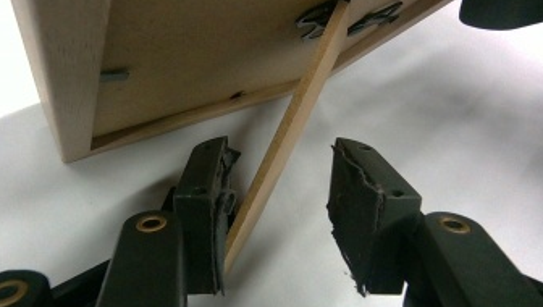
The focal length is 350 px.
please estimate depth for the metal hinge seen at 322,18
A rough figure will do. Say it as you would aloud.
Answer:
Nine centimetres.
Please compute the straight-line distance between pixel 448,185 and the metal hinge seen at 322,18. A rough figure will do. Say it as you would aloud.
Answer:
Twelve centimetres.
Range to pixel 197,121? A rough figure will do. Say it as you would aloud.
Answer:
Fourteen centimetres.
